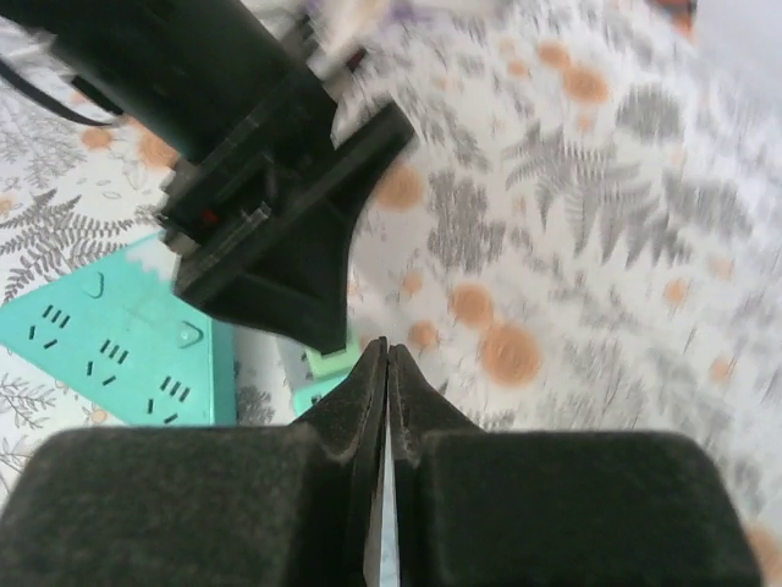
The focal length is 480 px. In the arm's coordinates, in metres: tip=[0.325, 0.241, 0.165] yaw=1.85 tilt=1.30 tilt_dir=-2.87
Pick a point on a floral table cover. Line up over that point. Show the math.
Floral table cover: at (568, 251)
Spot straight below the gripper: (381, 431)
Offset right in the picture ~ 0.132 m
Offset up in the picture ~ 0.127 m
Picture right, in the arm's axes = (cos(yaw), sin(yaw)) = (cos(1.85), sin(1.85)) = (-0.276, 0.961)
Picture up, in the arm's axes = (-sin(yaw), cos(yaw)) = (-0.961, -0.276)
Move = offset right * picture right + offset up * picture up = 0.132 * (-0.276, 0.961) + 0.127 * (-0.961, -0.276) = (-0.158, 0.092) m
New position = tip + move = (0.325, 0.241) + (-0.158, 0.092) = (0.167, 0.333) m
Distance to move = sqrt((-0.158)**2 + 0.092**2) = 0.183 m
Already lined up (within 0.02 m)? 0.183 >= 0.02, so no
